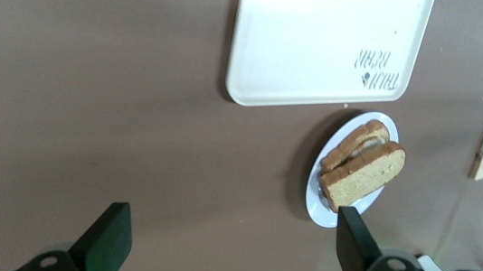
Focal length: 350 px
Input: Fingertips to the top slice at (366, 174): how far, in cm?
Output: 42.5 centimetres
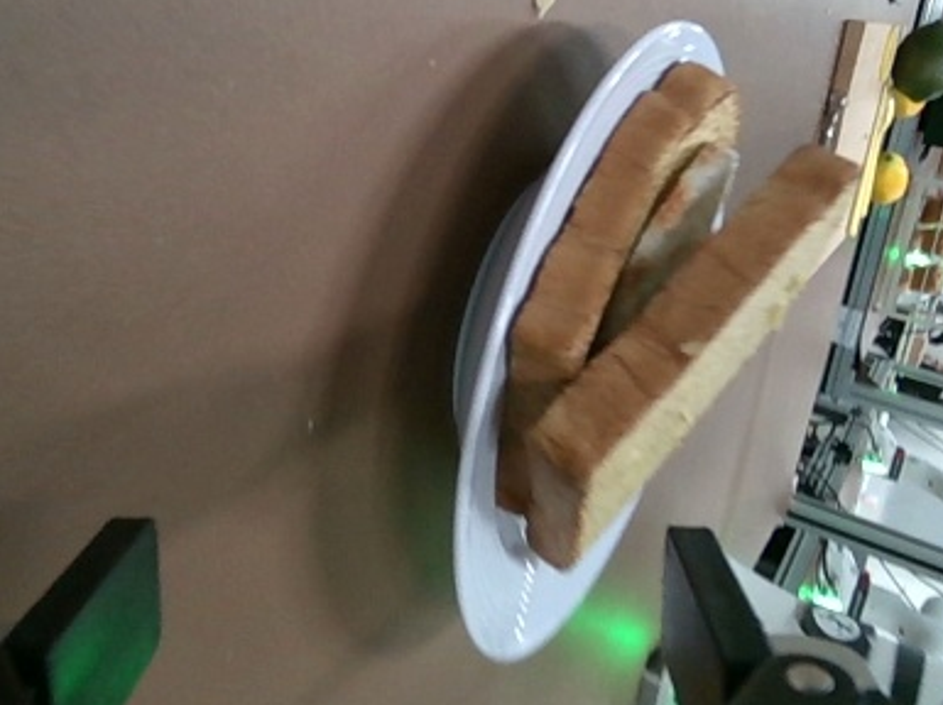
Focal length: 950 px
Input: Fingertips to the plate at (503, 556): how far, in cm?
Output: 13.2 centimetres
